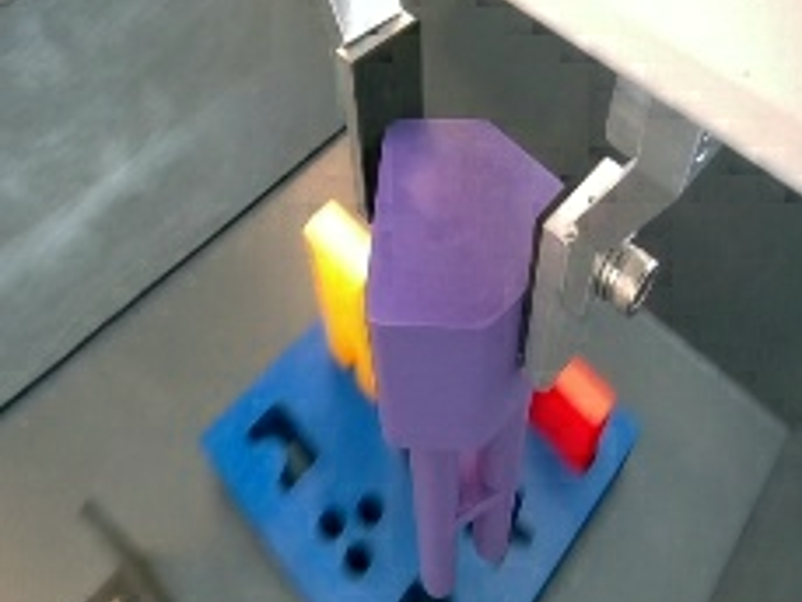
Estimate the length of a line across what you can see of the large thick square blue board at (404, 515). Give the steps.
Actual span ≈ 23.4 cm
Opposite edges: (235, 407), (533, 598)
Span in the image = √((533 − 235)² + (598 − 407)²) = 354 px
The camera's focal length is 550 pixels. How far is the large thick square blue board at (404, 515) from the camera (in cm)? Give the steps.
Depth = focal length × actual span ÷ span in the image = 550 × 23.4 ÷ 354 = 36.4 cm
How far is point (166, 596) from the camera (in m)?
0.395
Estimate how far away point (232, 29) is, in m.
0.544
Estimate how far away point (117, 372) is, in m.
0.475
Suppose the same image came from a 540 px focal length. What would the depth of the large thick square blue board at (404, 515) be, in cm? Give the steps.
Depth = focal length × actual span ÷ span in the image = 540 × 23.4 ÷ 354 = 35.7 cm
